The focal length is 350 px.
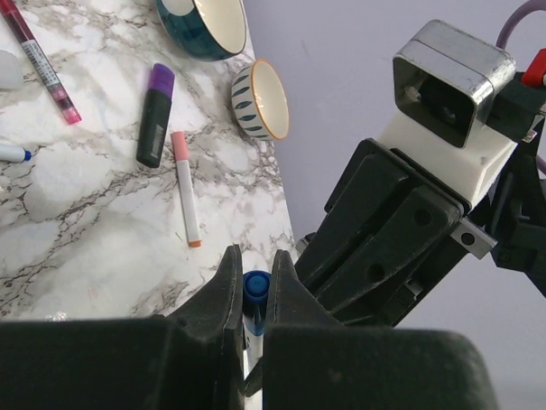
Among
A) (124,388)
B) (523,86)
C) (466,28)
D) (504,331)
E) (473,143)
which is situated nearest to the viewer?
(124,388)

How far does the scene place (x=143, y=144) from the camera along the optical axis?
325 millimetres

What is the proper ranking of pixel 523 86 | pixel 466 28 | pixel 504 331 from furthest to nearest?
pixel 504 331 > pixel 466 28 > pixel 523 86

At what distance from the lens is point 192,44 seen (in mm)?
373

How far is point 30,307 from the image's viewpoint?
225 mm

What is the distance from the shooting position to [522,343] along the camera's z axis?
0.563m

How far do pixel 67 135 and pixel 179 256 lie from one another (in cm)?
15.1

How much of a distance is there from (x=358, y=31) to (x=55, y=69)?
0.466 m

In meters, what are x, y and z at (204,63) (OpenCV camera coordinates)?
(-0.087, -0.179, 0.453)

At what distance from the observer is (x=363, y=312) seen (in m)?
0.182

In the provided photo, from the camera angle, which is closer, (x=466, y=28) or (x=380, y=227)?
(x=380, y=227)

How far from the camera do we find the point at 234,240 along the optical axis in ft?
1.488

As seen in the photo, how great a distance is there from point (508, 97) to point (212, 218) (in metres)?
0.334

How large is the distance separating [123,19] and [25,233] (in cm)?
22.3

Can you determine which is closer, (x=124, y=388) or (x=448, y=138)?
(x=124, y=388)

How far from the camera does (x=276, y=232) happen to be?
569mm

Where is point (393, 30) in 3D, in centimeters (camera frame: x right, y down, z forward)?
(18.9, -27.3, 55.4)

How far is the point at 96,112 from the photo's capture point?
0.294 m

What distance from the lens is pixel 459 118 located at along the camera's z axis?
0.484ft

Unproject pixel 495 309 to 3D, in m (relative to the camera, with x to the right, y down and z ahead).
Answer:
(0.369, 0.173, 0.572)

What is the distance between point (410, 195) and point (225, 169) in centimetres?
33.1

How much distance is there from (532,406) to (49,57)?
0.814 m

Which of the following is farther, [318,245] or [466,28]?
[466,28]
